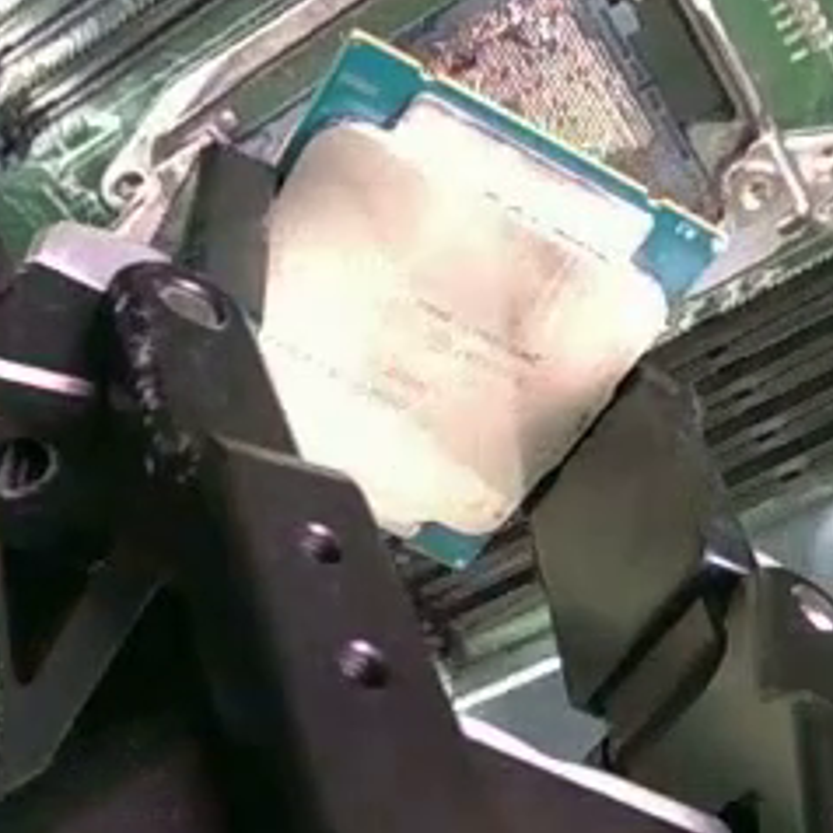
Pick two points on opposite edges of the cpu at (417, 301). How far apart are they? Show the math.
Physical size: about 4.3 cm
Opposite edges: (266, 214), (603, 408)
Apparent size = sqrt((603 - 266)^2 + (408 - 214)^2) = 389 px
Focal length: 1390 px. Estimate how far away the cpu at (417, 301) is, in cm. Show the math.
Distance from the camera = focal length * physical size / apparent size = 1390 * 4.3 / 389 = 15.4 cm
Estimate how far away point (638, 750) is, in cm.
12.2
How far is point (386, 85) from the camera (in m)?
0.137
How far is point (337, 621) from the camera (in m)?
0.083
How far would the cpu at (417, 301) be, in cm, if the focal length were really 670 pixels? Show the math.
Distance from the camera = focal length * physical size / apparent size = 670 * 4.3 / 389 = 7.4 cm
